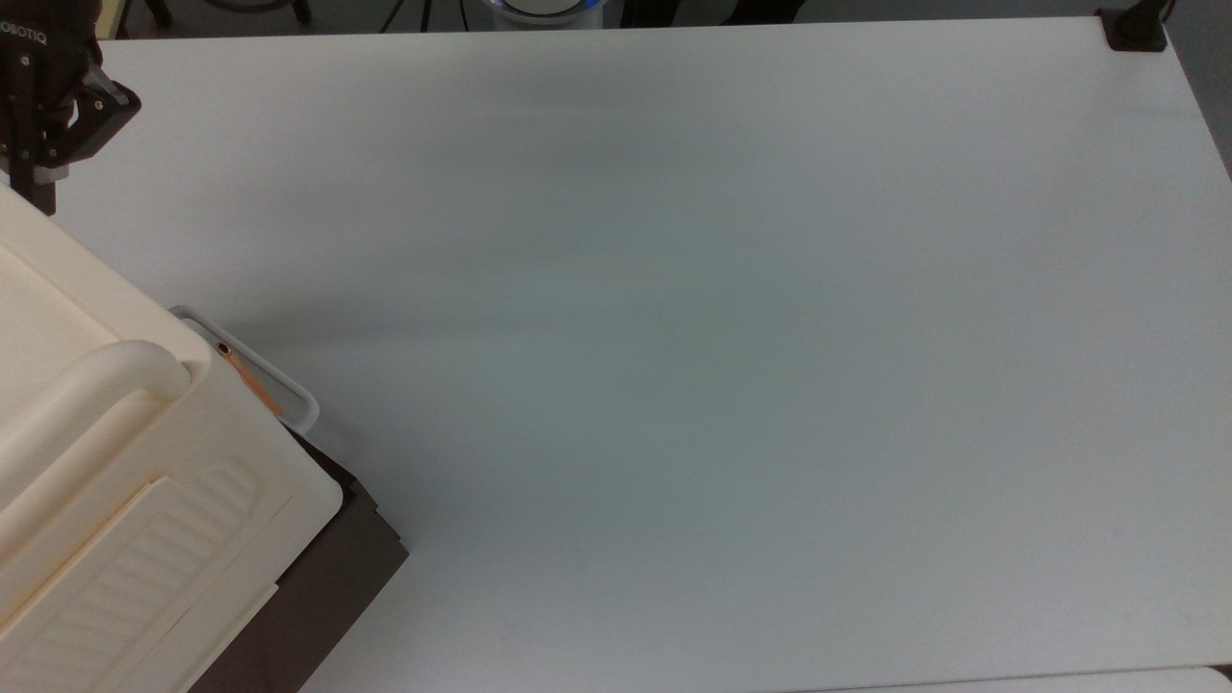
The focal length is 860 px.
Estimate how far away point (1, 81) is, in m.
0.50
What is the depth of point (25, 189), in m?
0.52
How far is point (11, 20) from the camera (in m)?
0.48
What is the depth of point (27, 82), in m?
0.49
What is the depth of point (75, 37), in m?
0.48
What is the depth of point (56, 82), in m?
0.49
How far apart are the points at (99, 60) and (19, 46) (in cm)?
4.0
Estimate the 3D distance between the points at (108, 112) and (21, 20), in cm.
6.4
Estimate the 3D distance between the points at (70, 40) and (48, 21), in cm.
1.4
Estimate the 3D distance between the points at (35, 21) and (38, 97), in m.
0.05
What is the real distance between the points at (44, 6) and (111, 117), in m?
0.06
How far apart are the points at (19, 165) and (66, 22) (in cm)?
9.9
